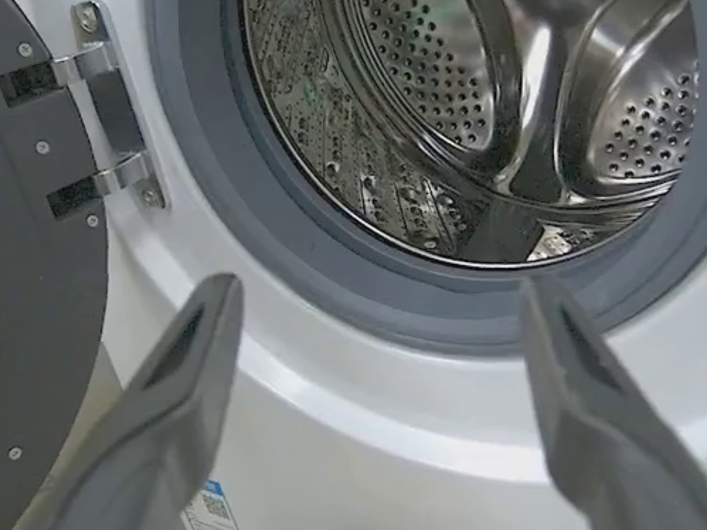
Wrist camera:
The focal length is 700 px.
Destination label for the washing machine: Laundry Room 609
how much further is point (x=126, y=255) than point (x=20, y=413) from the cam Depth difference is 8.2 centimetres.
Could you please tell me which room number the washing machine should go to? Room 609.
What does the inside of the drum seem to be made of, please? It seems to be made of shiny metal, probably stainless steel.
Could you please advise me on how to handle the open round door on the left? Swing it gently on its hinge, without leaning on it or forcing it.
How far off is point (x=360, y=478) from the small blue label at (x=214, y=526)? 22.0 centimetres or so.
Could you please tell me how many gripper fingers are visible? Two gripper fingers.
